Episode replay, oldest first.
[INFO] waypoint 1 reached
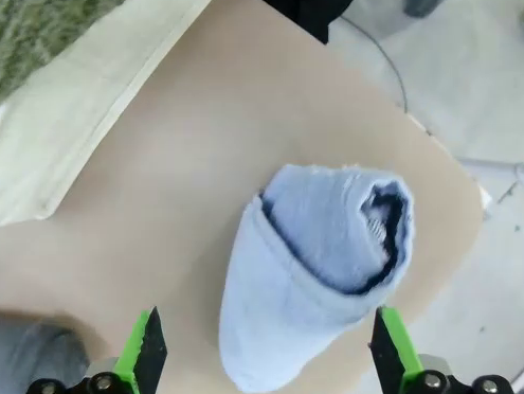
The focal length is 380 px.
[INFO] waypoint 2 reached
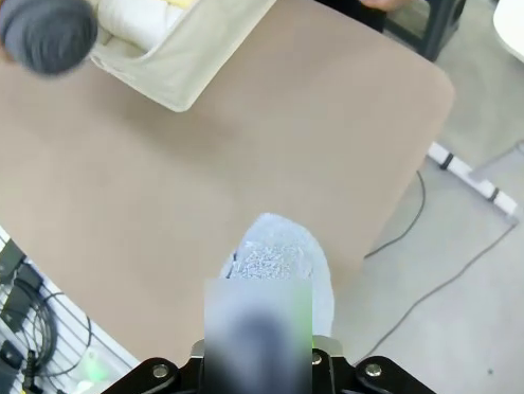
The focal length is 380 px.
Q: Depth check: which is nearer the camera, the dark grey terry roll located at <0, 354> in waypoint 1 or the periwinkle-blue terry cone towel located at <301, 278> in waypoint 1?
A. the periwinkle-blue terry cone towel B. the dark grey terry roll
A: A
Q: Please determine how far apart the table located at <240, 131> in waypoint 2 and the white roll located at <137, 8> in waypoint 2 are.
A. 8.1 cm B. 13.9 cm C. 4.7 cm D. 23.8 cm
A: D
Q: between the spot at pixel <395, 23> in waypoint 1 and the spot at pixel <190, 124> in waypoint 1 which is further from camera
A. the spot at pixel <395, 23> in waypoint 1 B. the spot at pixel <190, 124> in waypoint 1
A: A
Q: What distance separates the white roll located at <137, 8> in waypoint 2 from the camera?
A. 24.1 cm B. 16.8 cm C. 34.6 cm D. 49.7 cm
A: D
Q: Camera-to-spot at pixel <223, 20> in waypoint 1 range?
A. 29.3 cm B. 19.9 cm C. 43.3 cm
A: A
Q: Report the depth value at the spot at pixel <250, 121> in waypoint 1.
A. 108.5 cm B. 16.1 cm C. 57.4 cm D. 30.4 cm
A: D
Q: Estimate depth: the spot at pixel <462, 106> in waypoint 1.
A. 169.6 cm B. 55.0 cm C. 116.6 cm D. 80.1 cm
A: C
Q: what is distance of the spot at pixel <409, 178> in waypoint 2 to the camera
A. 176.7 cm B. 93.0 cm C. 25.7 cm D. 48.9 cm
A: D
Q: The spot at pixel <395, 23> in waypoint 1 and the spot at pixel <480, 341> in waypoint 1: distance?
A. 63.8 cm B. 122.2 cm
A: B
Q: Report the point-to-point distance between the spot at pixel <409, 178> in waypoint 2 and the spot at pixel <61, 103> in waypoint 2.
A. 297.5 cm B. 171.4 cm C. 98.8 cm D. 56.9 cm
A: D
